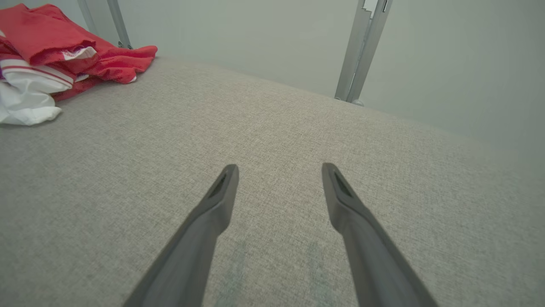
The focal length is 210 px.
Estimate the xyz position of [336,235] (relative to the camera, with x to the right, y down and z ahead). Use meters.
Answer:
(0.046, 0.058, 0.148)

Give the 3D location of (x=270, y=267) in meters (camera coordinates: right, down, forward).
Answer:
(-0.001, 0.072, 0.132)

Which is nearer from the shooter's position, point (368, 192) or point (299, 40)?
point (368, 192)

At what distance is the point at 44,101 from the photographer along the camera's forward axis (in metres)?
0.236

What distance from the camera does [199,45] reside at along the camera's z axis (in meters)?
0.731

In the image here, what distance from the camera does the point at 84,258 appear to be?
0.428ft

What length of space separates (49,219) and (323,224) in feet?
0.667

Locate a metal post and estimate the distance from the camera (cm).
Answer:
(362, 47), 51.4 cm

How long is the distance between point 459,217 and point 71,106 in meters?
0.432

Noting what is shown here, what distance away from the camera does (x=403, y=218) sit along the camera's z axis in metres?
0.162

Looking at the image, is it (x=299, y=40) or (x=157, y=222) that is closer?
(x=157, y=222)

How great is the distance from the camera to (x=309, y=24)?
538mm

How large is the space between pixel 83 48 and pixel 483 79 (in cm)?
71.1

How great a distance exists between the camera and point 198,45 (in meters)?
0.734

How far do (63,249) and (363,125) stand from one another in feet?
0.991

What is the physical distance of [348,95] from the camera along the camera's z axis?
1.966 feet

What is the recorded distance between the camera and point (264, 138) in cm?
22.5

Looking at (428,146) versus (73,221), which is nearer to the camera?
(73,221)
